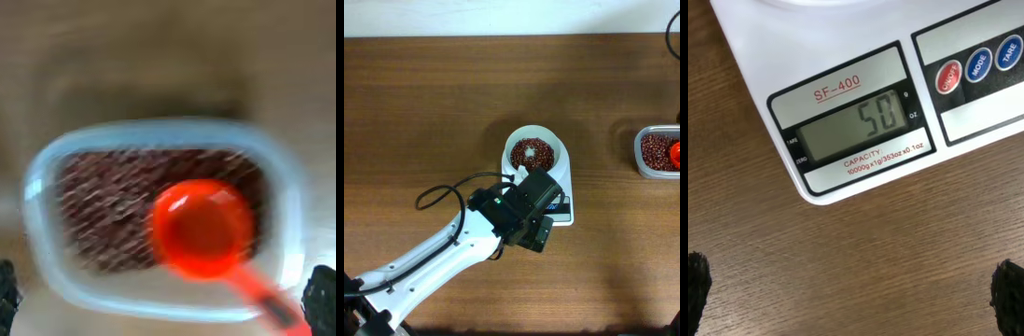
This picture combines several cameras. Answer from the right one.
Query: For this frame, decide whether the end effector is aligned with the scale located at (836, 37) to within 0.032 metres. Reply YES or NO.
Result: NO.
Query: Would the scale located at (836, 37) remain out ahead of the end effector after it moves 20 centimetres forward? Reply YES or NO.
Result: NO.
